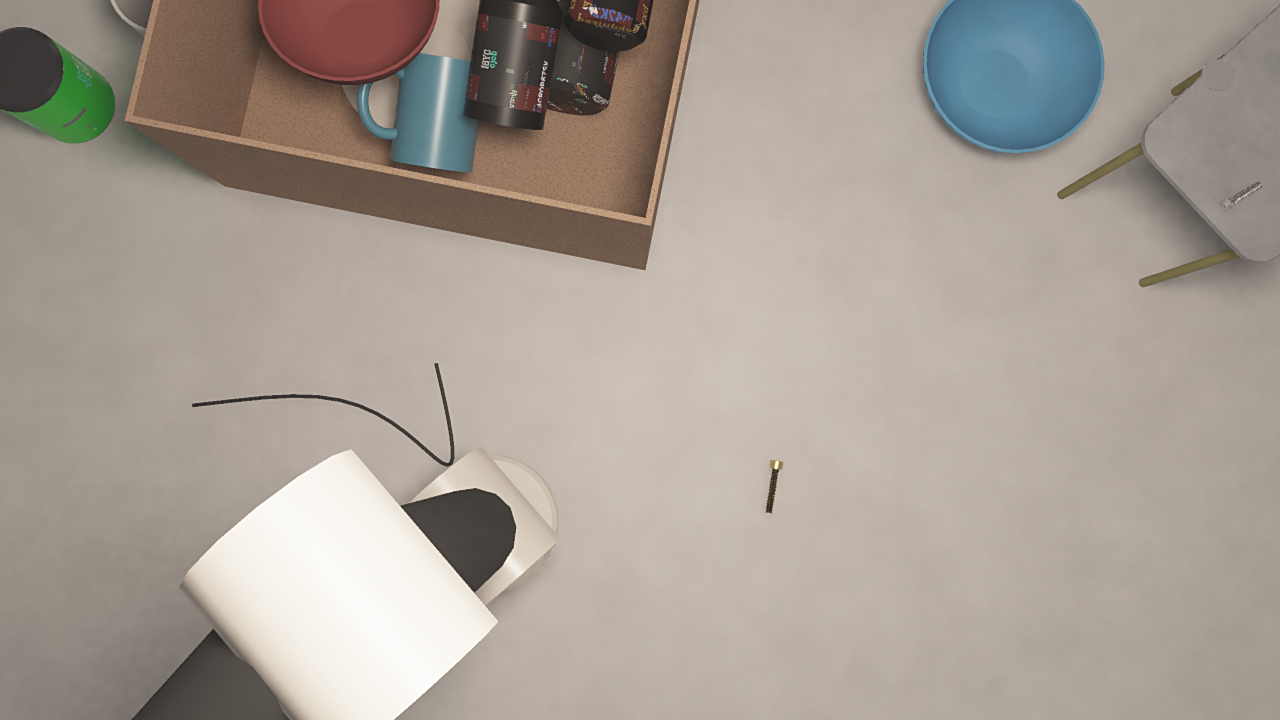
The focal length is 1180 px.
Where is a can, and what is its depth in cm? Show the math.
Location: (52, 87)
Endpoints: (29, 124), (69, 52)
Apparent size = √((69 − 29)² + (124 − 52)²) = 82 px
Physical size ≈ 7.2 cm
Depth = focal length × physical size ÷ apparent size = 1180 × 7.2 ÷ 82 = 103.6 cm
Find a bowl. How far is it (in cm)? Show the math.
Location: (1013, 71)
Endpoints: (924, 77), (1103, 77)
Apparent size = 1103 − 924 = 179 px
Physical size ≈ 15.7 cm
Depth = focal length × physical size ÷ apparent size = 1180 × 15.7 ÷ 179 = 103.5 cm
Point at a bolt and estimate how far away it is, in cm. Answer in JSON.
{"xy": [772, 486], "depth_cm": 107.4}
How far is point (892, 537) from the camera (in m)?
1.080
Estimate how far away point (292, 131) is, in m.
1.098
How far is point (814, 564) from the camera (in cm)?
107.7
